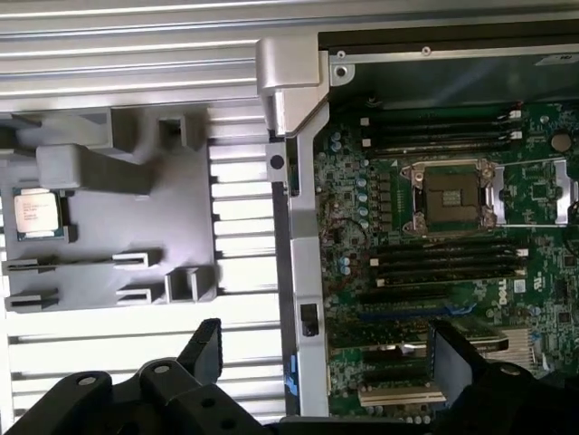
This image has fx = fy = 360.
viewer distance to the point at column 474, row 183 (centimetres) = 35.5
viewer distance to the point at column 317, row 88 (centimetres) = 20.8
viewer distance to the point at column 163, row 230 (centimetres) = 36.7
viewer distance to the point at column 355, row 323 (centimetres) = 34.4
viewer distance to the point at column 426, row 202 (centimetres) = 35.5
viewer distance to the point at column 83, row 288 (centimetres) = 36.7
